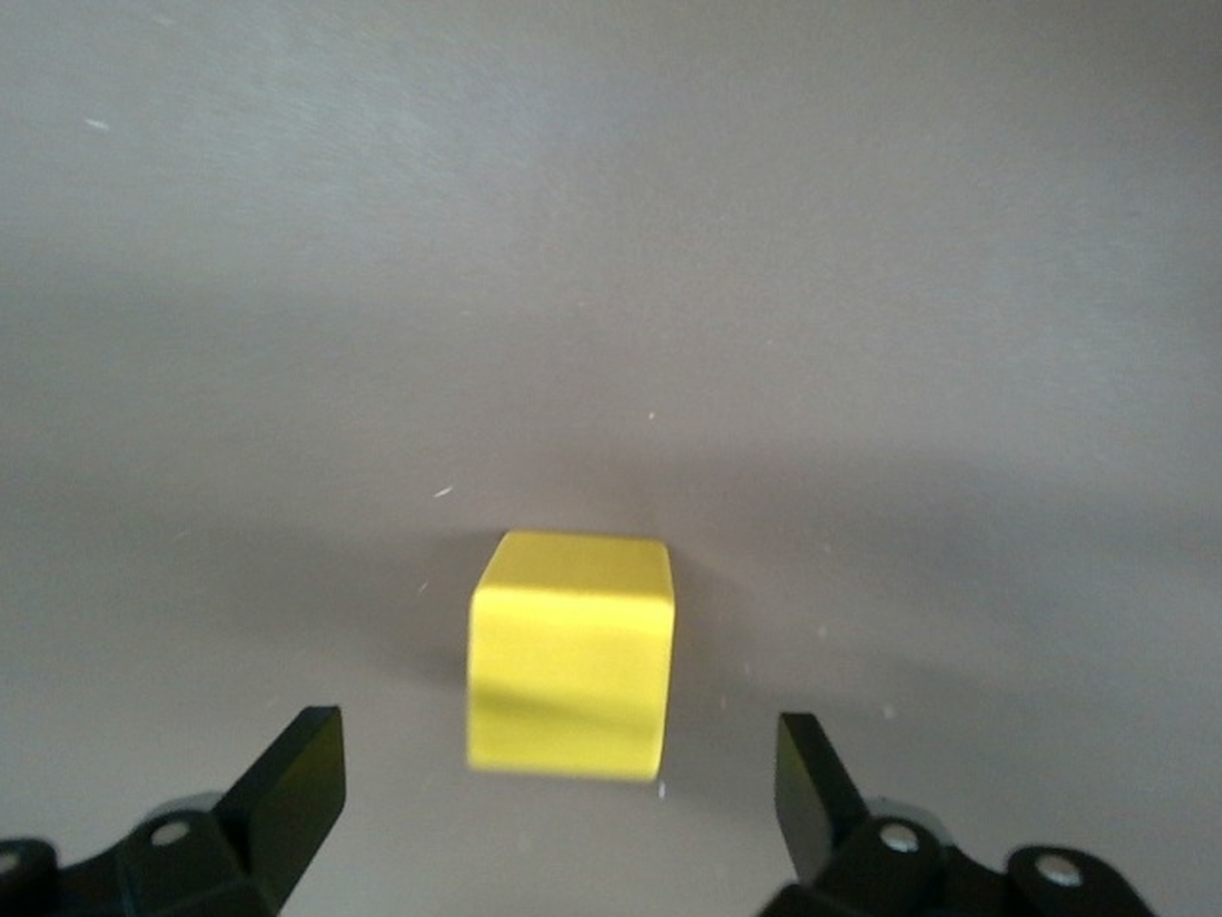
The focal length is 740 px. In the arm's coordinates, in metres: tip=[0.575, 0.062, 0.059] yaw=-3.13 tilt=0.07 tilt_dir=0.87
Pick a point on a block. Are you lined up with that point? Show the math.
Block: at (573, 658)
Spot straight below the gripper: (574, 692)
Offset right in the image ~ 0.000 m
Offset up in the image ~ 0.009 m
Image right, in the arm's axes = (cos(yaw), sin(yaw)) = (cos(-3.13), sin(-3.13)) = (-1.000, -0.012)
Image up, in the arm's axes = (-sin(yaw), cos(yaw)) = (0.012, -1.000)
Move = offset right * image right + offset up * image up = 0.000 * (-1.000, -0.012) + 0.009 * (0.012, -1.000) = (0.000, -0.009) m
New position = tip + move = (0.575, 0.062) + (0.000, -0.009) = (0.575, 0.053) m
Length of the move = sqrt(0.000**2 + (-0.009)**2) = 0.009 m
Lined up (within 0.02 m)? 0.009 < 0.02, so yes
